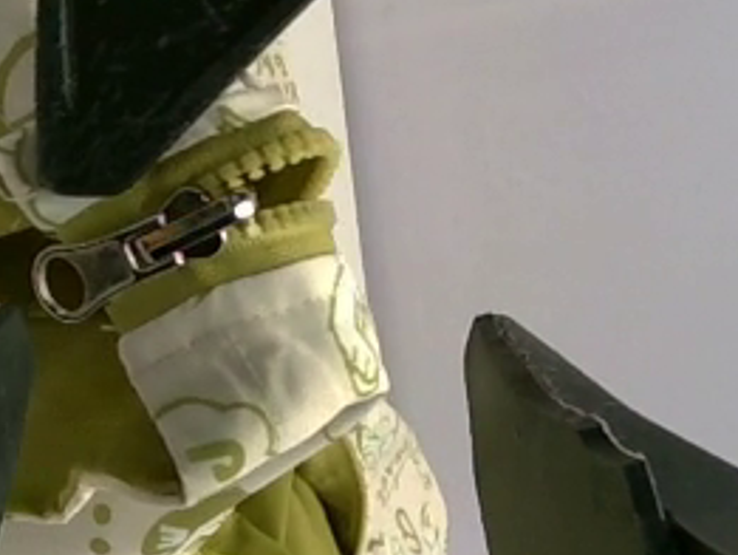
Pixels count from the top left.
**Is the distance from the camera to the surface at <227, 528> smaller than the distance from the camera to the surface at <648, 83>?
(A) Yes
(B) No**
A

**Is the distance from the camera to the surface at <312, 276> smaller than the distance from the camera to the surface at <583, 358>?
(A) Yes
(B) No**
A

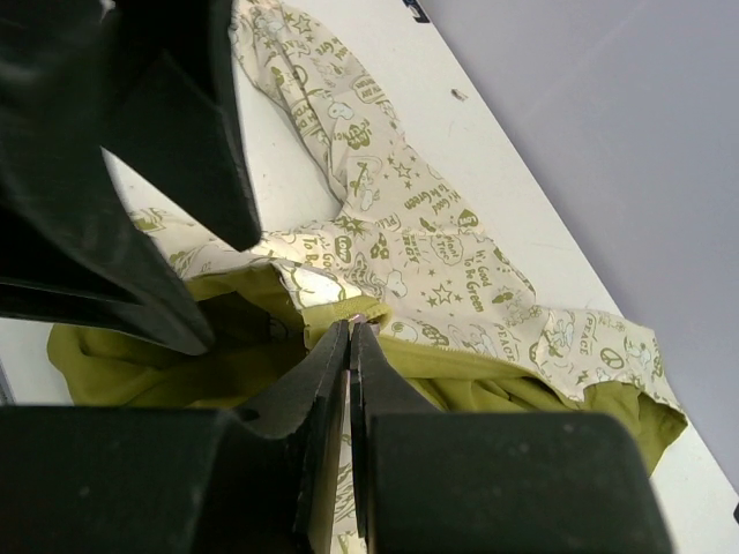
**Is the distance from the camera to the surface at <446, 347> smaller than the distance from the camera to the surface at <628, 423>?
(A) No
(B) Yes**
B

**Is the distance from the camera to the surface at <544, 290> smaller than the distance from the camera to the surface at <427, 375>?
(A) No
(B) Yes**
A

